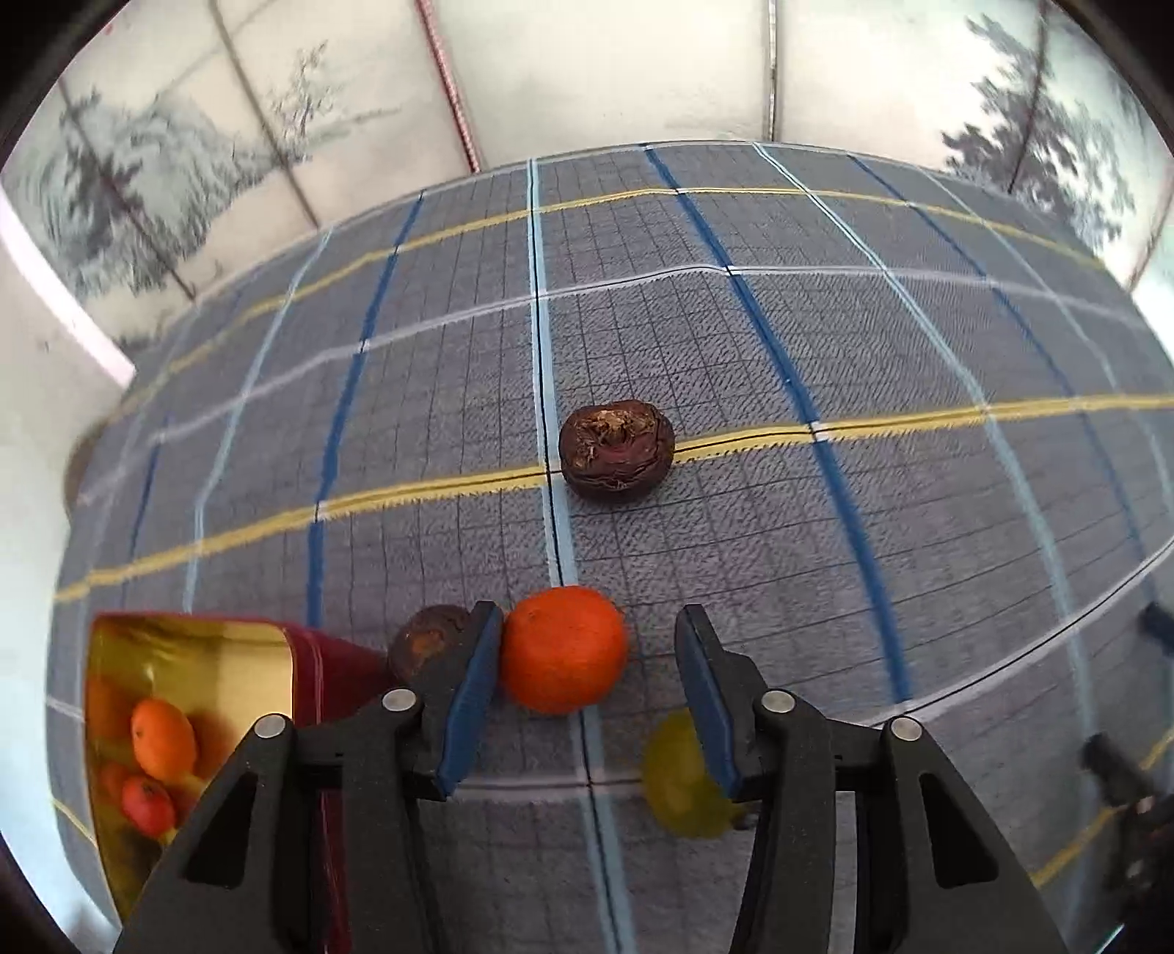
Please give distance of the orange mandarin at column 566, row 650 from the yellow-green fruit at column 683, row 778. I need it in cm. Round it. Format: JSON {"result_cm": 4}
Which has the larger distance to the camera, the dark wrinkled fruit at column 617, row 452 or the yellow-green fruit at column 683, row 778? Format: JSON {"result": "dark wrinkled fruit"}
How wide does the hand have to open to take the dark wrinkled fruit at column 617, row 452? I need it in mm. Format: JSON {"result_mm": 38}
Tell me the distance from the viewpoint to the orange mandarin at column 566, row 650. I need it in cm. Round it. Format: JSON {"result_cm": 10}
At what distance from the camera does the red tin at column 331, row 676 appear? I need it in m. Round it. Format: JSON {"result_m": 0.10}
